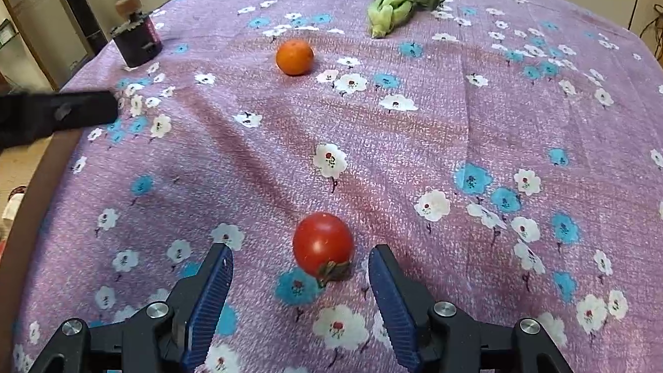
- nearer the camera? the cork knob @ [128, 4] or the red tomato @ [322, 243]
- the red tomato
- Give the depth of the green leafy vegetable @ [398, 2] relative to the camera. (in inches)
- about 11 inches
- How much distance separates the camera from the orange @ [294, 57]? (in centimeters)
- about 25 centimeters
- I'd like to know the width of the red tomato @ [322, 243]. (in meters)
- about 0.03 meters
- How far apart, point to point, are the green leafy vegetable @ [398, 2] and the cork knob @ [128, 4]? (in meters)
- about 0.32 meters
